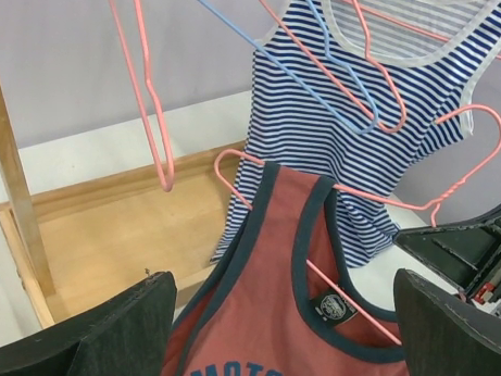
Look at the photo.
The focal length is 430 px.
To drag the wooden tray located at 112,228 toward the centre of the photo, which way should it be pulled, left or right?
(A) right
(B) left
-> A
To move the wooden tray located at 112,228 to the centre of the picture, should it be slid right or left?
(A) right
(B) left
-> A
